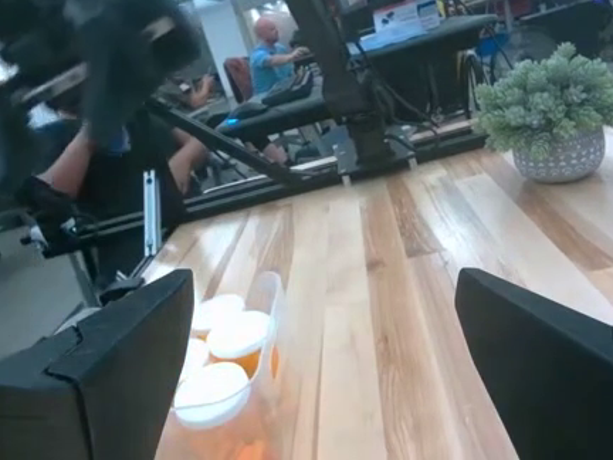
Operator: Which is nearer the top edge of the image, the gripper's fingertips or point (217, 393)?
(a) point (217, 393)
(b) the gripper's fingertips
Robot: b
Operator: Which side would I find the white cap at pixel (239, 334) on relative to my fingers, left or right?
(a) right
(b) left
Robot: b
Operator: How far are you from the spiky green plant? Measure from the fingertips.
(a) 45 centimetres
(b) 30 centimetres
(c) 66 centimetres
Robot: a
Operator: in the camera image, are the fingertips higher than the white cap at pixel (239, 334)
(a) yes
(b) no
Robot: a
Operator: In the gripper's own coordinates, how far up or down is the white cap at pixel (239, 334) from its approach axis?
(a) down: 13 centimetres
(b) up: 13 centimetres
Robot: a
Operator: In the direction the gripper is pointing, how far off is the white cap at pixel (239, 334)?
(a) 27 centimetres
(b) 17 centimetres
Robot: b
